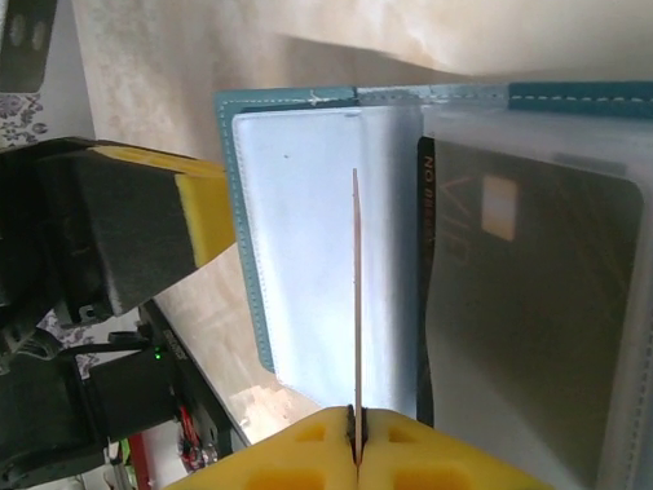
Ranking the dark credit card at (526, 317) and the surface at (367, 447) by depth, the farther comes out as the dark credit card at (526, 317).
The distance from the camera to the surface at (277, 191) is 0.152 m.
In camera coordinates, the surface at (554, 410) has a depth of 0.097 m.
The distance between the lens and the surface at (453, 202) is 0.107 m.
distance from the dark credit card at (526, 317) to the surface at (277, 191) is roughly 0.082 m
